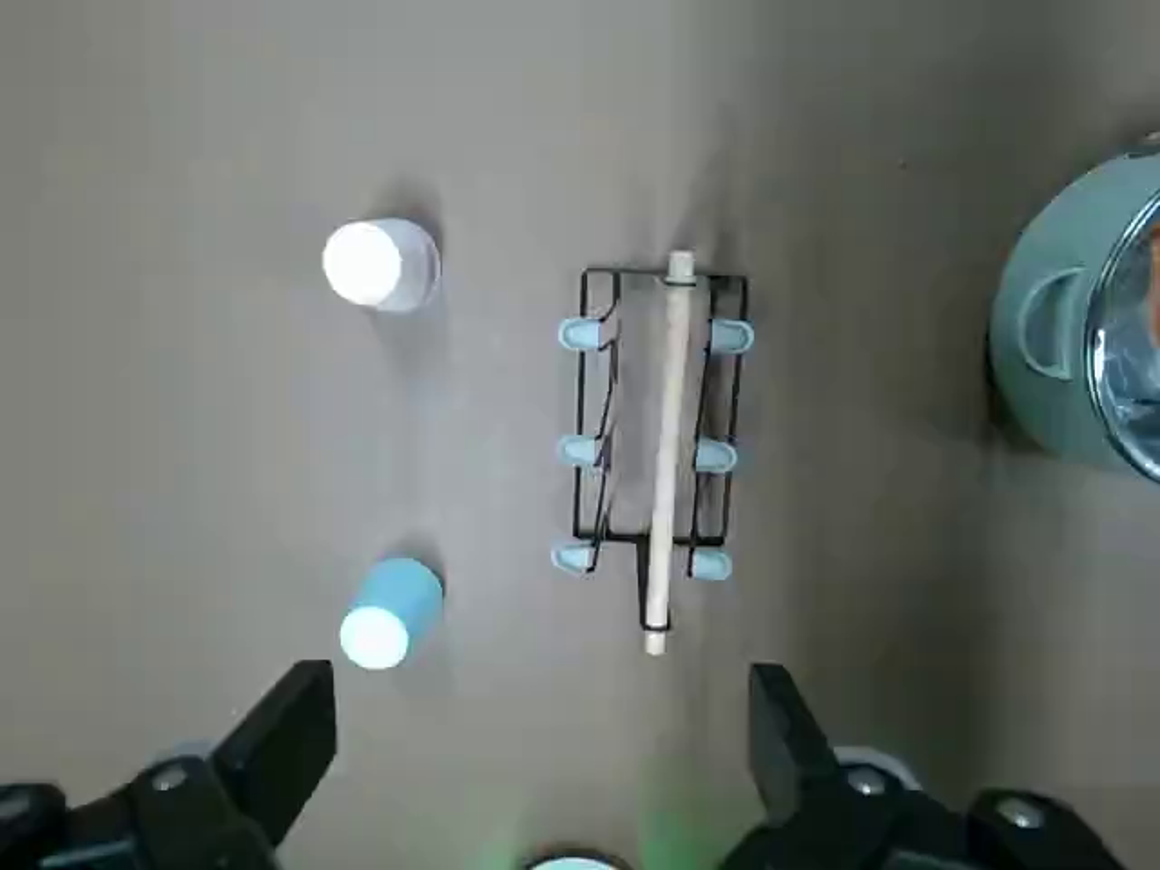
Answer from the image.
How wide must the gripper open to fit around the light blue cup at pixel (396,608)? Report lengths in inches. 2.5 inches
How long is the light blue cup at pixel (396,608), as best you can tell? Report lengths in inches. 3.8 inches
